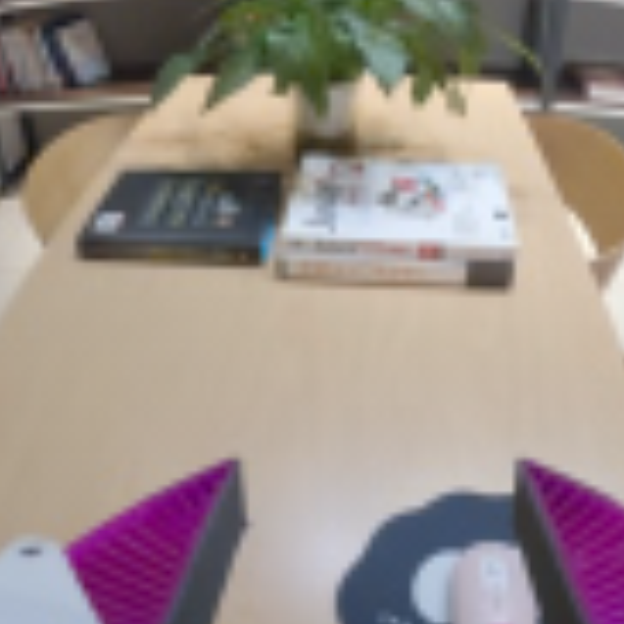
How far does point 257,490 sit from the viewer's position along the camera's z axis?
49.0cm

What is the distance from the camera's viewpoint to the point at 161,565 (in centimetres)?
11.1

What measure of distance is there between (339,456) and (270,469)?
60 millimetres

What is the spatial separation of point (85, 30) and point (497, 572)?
7.782 ft

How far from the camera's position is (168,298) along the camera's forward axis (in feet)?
2.222

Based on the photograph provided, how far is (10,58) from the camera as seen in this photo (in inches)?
82.62

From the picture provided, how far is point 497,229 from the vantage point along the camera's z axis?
664 mm

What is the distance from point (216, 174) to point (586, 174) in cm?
68.6

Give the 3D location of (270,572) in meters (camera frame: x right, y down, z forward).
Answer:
(-0.035, 0.202, 0.434)

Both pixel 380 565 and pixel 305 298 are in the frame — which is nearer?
pixel 380 565

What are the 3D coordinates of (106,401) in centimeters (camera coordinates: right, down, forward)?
(-20.3, 9.1, 56.5)

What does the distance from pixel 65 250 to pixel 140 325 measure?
0.204 metres

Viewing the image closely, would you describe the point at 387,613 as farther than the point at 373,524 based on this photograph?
No

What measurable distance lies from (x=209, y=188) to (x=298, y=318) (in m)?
0.259

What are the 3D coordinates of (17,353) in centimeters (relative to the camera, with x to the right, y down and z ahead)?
(-33.1, 5.4, 61.5)

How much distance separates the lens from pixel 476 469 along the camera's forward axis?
0.493m

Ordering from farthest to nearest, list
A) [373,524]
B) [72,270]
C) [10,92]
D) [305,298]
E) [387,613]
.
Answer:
[10,92] → [72,270] → [305,298] → [373,524] → [387,613]

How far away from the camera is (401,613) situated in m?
0.399

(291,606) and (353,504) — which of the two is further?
(353,504)

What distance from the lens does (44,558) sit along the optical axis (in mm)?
105

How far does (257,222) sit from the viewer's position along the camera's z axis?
732 mm

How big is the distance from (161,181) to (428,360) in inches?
18.21

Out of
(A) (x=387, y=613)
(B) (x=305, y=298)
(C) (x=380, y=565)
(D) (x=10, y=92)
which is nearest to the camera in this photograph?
(A) (x=387, y=613)
